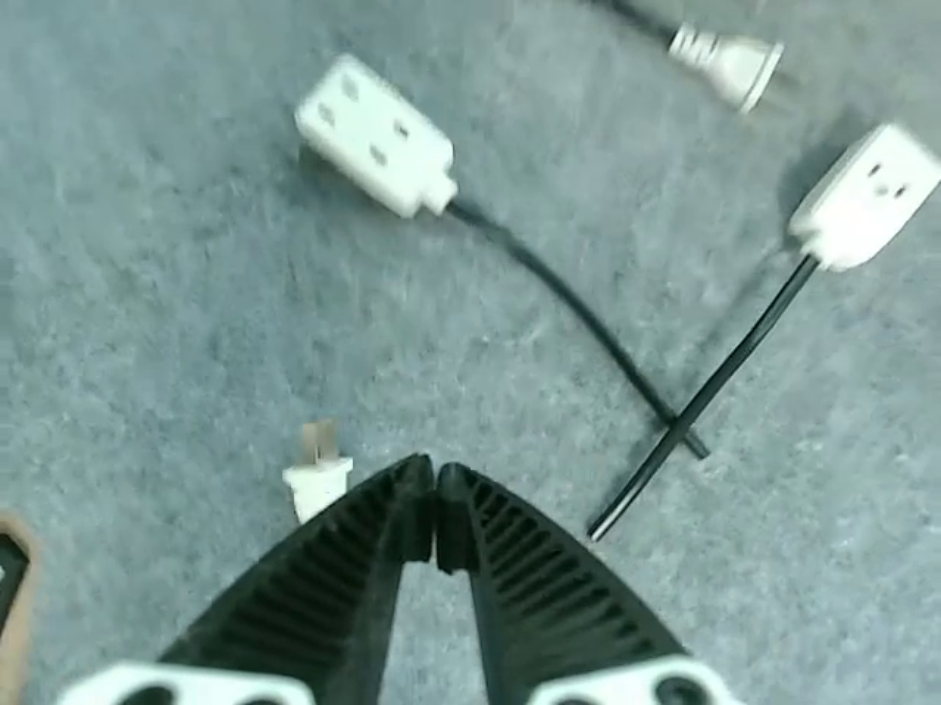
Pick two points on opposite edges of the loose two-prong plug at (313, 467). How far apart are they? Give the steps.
Physical size ≈ 2.0 cm
Endpoints: (286, 483), (340, 453)
Size in pixels = sqrt((340 - 286)^2 + (483 - 453)^2) = 62 px
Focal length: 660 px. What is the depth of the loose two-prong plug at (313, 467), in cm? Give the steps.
Depth = focal length * physical size / size in pixels = 660 * 2.0 / 62 = 21.3 cm
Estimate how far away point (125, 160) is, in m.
0.230
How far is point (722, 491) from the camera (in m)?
0.234
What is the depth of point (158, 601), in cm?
21.6
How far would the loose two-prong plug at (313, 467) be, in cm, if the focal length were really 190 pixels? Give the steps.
Depth = focal length * physical size / size in pixels = 190 * 2.0 / 62 = 6.1 cm
